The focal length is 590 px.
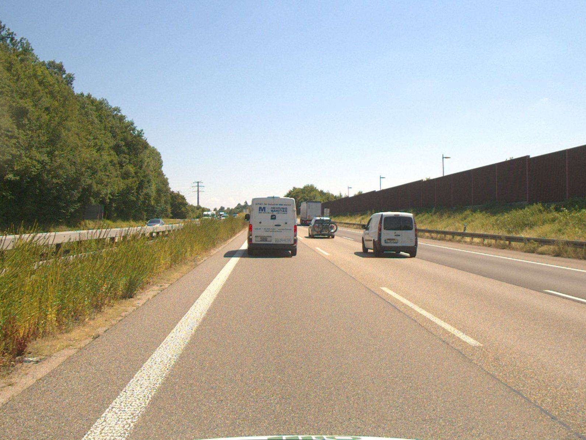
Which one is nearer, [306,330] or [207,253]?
[306,330]

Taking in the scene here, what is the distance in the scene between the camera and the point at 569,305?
10900 millimetres

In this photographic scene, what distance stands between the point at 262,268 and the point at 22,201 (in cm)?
5176

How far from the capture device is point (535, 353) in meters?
6.91

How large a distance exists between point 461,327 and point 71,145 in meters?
63.3

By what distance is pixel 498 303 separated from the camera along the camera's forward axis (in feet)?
36.3

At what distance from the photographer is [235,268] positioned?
57.3 feet

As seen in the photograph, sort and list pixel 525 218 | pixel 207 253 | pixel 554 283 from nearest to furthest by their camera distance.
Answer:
pixel 554 283, pixel 207 253, pixel 525 218

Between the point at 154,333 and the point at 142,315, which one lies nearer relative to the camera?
the point at 154,333

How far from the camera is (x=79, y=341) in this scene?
7.42 m

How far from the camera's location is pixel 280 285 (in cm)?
1348

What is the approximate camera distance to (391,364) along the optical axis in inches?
247

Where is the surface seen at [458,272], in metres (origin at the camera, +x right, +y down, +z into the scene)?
(4.90, 1.47, 17.62)

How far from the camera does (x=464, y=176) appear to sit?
61.8m

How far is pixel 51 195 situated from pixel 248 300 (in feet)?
175

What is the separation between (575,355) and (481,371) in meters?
1.60

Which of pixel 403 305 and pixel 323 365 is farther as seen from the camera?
pixel 403 305

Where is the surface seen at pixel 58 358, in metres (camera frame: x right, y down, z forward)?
(-2.65, 1.49, 6.63)

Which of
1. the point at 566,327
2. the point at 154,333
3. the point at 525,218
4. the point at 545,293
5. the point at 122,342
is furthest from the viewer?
the point at 525,218

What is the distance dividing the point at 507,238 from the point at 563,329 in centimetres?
2651

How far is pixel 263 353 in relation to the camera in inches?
265

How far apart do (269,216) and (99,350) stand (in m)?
15.7

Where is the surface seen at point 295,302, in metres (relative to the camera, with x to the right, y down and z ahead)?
(0.05, 1.43, 10.74)
